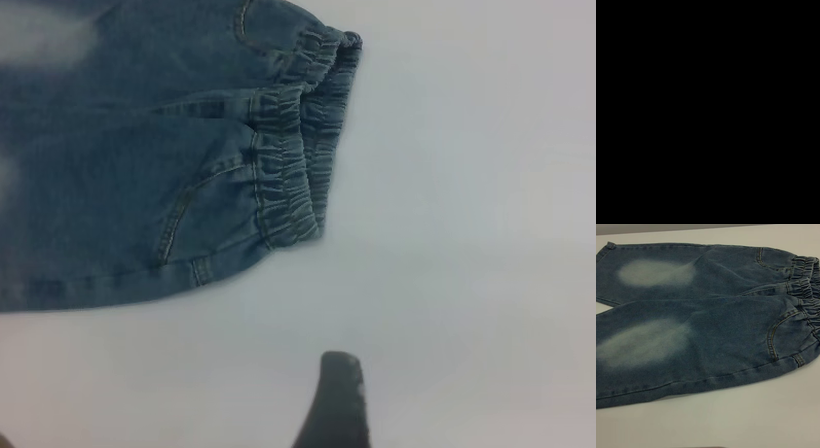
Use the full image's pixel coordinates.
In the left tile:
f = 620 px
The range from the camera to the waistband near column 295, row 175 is 50.3 cm.
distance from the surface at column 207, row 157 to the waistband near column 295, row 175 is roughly 7.6 cm
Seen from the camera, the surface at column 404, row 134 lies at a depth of 52.7 cm.
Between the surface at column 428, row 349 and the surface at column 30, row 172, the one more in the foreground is the surface at column 428, row 349.
